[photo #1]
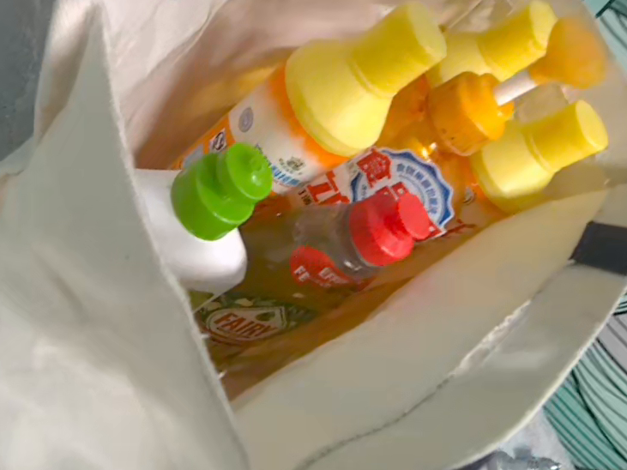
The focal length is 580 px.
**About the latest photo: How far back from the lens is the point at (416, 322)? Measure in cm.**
27.1 cm

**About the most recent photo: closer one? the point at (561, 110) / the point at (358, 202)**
the point at (358, 202)

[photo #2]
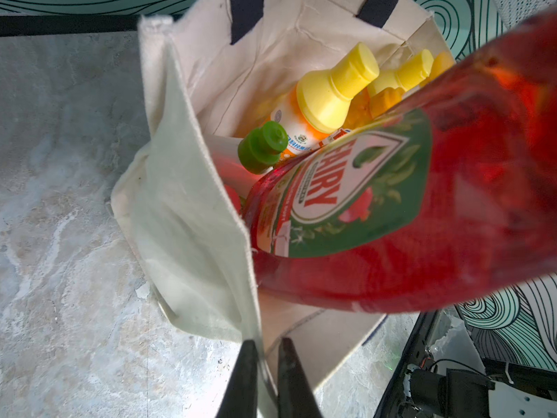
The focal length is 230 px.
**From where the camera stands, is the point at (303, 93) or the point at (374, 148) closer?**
the point at (374, 148)

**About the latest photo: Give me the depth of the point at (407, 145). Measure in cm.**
8.4 cm

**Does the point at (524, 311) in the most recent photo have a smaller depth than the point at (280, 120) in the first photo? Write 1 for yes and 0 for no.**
0

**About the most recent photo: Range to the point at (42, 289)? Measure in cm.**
21.7 cm

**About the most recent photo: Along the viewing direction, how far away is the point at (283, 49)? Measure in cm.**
24.0 cm

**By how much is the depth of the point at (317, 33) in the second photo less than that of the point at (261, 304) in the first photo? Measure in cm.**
8.6 cm

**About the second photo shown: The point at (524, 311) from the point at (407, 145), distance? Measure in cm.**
78.5 cm

